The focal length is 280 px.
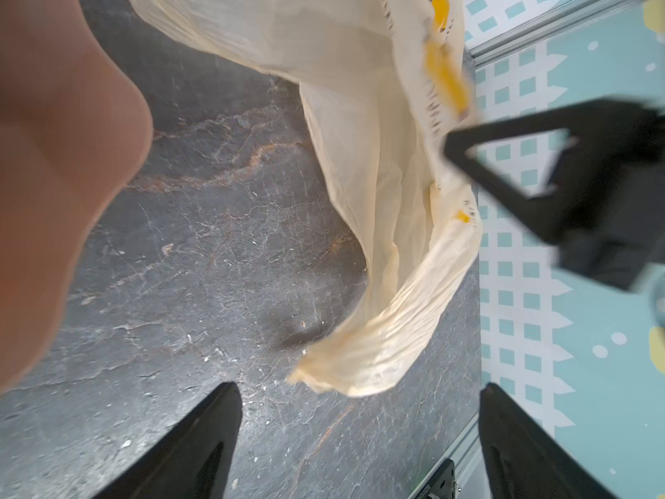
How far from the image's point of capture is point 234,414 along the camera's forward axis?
9.8 centimetres

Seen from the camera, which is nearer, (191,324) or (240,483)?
(191,324)

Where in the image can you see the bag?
(383,345)

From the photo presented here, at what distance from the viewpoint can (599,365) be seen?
47.2 centimetres

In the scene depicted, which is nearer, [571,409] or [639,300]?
[639,300]

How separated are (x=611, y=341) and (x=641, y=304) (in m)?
0.077

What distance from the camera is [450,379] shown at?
482mm

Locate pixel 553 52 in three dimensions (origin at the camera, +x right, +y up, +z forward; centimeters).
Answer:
(44.3, 36.8, 50.9)

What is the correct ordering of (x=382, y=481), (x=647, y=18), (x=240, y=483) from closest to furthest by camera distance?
1. (x=240, y=483)
2. (x=382, y=481)
3. (x=647, y=18)

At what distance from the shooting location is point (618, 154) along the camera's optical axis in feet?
0.352

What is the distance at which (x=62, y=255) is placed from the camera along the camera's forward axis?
12.7cm

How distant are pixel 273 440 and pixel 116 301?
163 mm

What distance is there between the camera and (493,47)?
56.8 cm

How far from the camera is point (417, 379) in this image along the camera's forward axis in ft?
1.337

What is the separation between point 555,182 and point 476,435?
59.6 cm

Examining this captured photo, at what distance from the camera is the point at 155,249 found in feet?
0.635

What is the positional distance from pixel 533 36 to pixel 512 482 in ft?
2.409

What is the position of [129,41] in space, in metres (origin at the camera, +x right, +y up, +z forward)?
(-0.126, 0.122, 0.183)
